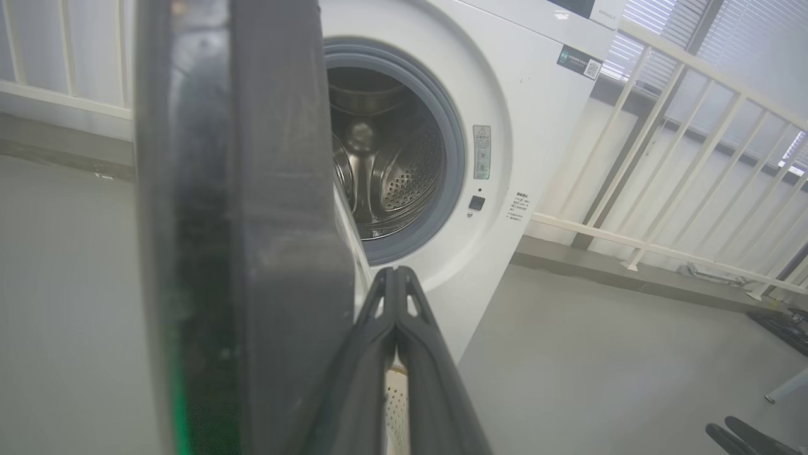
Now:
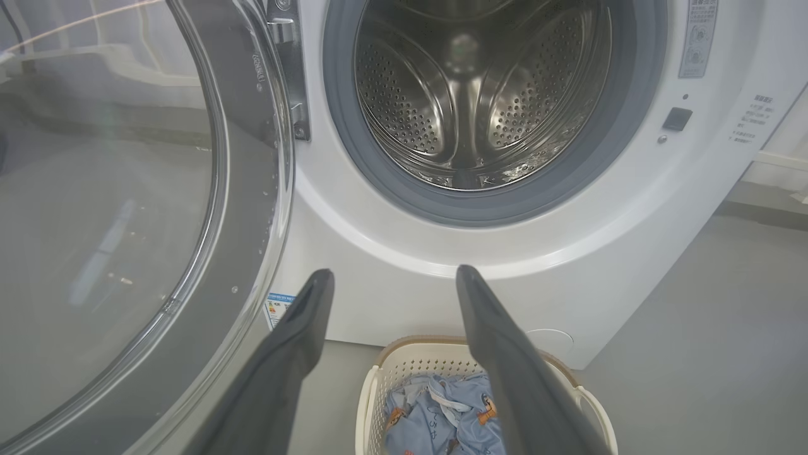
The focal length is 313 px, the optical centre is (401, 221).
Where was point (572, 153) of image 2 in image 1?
[417, 218]
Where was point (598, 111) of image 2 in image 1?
[431, 193]
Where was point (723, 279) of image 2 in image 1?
[564, 327]
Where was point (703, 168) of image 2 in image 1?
[495, 235]
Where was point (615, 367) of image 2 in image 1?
[468, 393]
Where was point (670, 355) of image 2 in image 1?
[513, 384]
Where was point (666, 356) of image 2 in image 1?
[510, 385]
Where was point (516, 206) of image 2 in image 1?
[379, 253]
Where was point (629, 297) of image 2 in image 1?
[465, 327]
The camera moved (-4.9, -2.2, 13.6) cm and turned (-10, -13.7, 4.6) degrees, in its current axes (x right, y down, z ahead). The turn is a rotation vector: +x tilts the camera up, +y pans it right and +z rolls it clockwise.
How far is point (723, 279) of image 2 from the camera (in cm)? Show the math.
Match in image 1: (564, 327)
Lens distortion: too large to triangulate
Estimated depth ≈ 79.3 cm
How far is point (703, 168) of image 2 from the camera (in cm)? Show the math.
Match in image 1: (495, 235)
Lens distortion: too large to triangulate
Estimated depth ≈ 30.6 cm
